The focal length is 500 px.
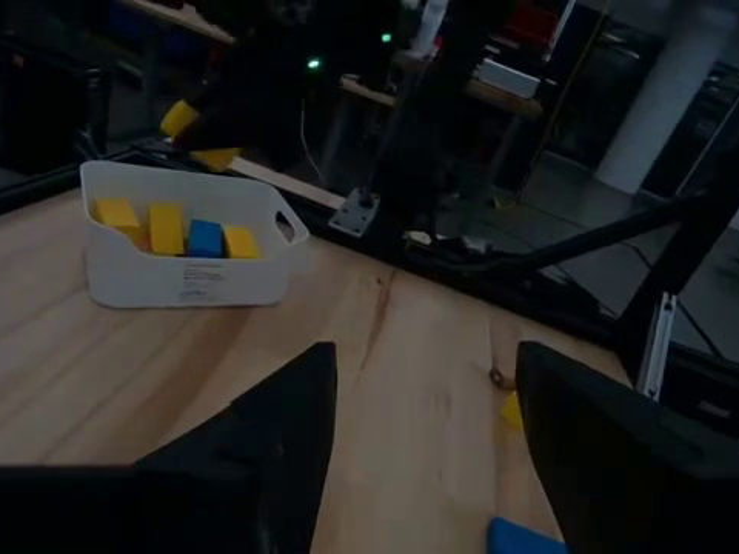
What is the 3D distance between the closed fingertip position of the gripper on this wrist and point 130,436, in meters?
0.300

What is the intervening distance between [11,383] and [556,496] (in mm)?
379

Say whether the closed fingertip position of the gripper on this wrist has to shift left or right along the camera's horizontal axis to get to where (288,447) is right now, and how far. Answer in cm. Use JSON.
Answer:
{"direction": "left", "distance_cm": 2.5}

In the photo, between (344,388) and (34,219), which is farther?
(34,219)

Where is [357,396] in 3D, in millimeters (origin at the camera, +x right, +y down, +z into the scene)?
(-10, 106, 443)

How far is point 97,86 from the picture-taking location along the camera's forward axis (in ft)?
7.327

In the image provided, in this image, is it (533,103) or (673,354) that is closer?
(673,354)

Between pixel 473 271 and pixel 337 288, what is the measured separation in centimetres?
20.6

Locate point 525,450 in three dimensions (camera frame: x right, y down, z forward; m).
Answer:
(0.144, 0.159, 0.451)

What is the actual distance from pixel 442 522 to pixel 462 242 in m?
0.502

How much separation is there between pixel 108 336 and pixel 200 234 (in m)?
0.138

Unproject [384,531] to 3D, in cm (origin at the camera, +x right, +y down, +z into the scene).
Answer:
(1.0, 17.2, 33.4)

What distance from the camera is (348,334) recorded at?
1.706ft

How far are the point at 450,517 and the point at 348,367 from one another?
166 millimetres

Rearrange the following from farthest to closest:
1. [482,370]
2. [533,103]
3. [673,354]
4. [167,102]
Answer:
[167,102]
[533,103]
[673,354]
[482,370]

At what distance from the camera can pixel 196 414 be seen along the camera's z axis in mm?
369

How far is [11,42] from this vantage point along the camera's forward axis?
7.195 feet

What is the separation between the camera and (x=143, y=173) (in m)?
0.510

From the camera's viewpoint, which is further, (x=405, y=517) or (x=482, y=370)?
(x=482, y=370)

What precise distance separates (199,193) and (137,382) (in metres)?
0.236

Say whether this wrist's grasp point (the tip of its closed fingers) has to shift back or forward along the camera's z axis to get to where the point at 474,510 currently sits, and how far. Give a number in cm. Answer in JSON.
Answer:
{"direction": "forward", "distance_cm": 26.4}

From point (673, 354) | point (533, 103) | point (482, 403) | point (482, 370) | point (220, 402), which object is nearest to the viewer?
point (220, 402)

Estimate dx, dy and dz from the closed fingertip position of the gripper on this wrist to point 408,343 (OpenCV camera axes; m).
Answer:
(0.030, 0.053, 0.432)

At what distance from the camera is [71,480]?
35 mm

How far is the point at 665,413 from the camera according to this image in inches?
2.81

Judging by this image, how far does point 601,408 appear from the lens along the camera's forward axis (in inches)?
2.83

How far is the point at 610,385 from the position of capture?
0.265ft
